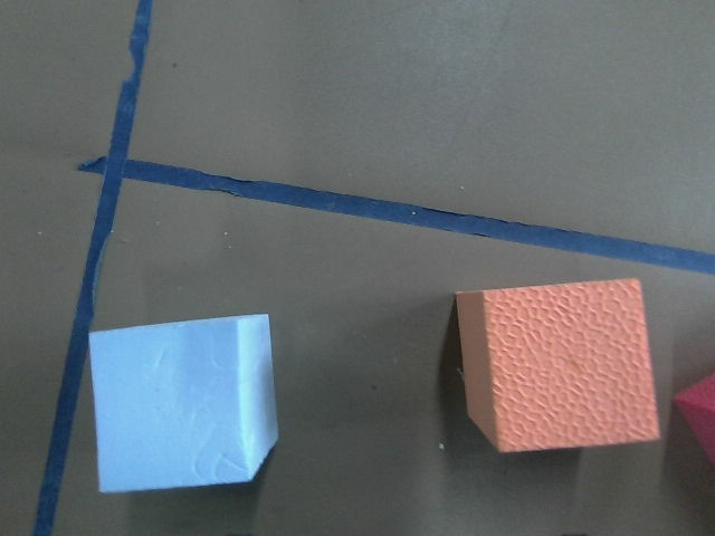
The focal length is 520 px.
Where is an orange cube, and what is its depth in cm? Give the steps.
Pixel: (556, 356)
Edges: (551, 285), (564, 447)
Size in the image = sqrt((564 - 551)^2 + (447 - 285)^2) = 163 px
Real size ≈ 6.0 cm
Depth = focal length * real size / size in the image = 520 * 6.0 / 163 = 19.1 cm
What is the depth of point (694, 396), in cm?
23.9
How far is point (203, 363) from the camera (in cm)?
19.7
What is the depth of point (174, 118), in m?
0.267
